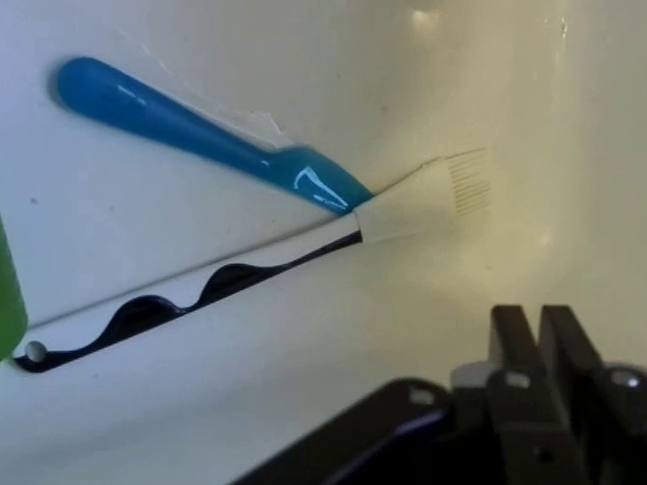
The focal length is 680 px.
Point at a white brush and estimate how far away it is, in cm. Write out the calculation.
Pixel: (443, 191)
Opposite edges: (20, 366), (488, 172)
Size in the image = sqrt((488 - 20)^2 + (366 - 172)^2) = 507 px
Real size: about 25.4 cm
Distance from the camera = focal length * real size / size in the image = 680 * 25.4 / 507 = 34.1 cm
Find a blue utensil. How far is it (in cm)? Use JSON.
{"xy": [114, 99], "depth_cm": 27.6}
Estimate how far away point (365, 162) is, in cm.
35.0
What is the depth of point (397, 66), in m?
0.344
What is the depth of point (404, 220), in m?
0.368
